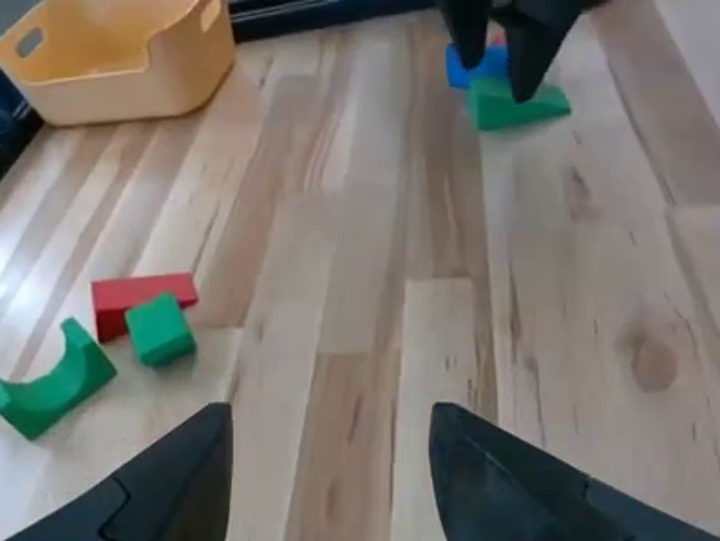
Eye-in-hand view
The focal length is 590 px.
0.01 metres: is the green cube @ (158, 328) wider than that? Answer: yes
What distance separates the green cube @ (158, 328) from the red block @ (118, 295)? Report lengths in metres. Answer: about 0.046 metres
Quick one: depth of the green cube @ (158, 328)? Report lengths in metres. Answer: about 0.316 metres
Tell me how far into the scene the red block @ (118, 295) sits, measured from the camera. Report lengths in metres. Answer: about 0.345 metres
